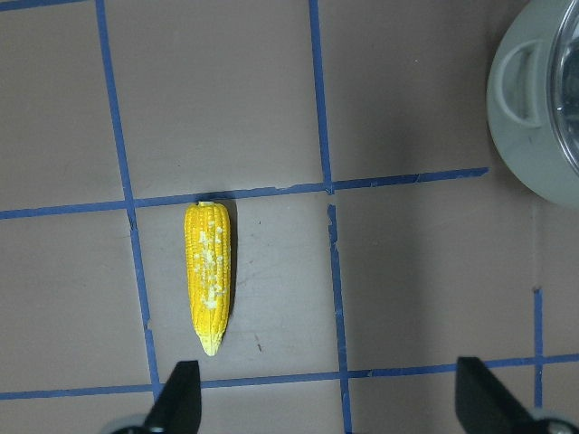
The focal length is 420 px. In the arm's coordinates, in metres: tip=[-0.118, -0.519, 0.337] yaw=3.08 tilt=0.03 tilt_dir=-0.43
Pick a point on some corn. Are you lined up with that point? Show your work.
Corn: pixel (207, 275)
Going straight down, the gripper lands at: (312, 237)
Gap right in the image ≈ -0.116 m
Gap up in the image ≈ -0.034 m
Image right, in the arm's axes = (cos(yaw), sin(yaw)) = (cos(3.08), sin(3.08)) = (-0.998, 0.062)
Image up, in the arm's axes = (-sin(yaw), cos(yaw)) = (-0.062, -0.998)
Move = gap right × image right + gap up × image up = -0.116 × (-0.998, 0.062) + (-0.034) × (-0.062, -0.998) = (0.118, 0.027) m
Target = tip + move = (-0.118, -0.519) + (0.118, 0.027) = (0.000, -0.492) m
Distance to move = √(0.118² + 0.027²) = 0.121 m
Lined up (within 0.02 m)? 0.121 ≥ 0.02, so no
